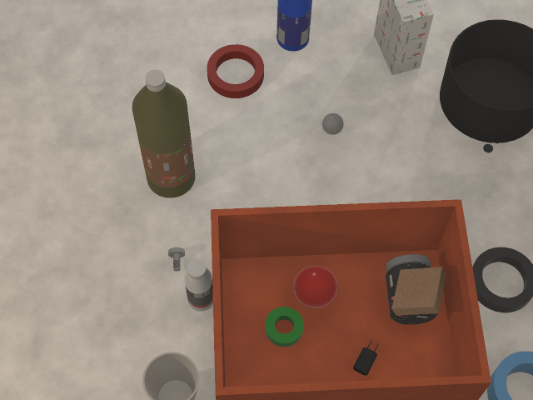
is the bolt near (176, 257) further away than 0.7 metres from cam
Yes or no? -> yes
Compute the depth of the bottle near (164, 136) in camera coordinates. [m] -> Maybe 1.52 metres.
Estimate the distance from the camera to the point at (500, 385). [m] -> 1.50 metres or so.
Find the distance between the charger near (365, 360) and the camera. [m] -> Roughly 1.55 metres.
